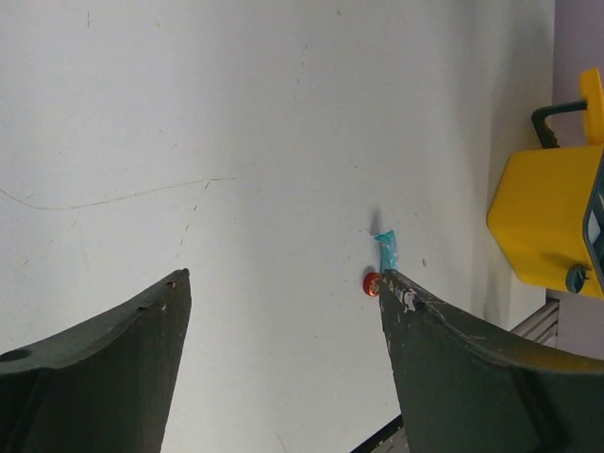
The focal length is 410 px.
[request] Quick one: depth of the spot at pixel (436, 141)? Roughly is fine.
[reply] 0.51 metres
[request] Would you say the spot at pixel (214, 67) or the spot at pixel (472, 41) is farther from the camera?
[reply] The spot at pixel (472, 41)
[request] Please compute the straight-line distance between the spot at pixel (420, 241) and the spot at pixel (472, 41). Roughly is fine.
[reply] 0.28 metres
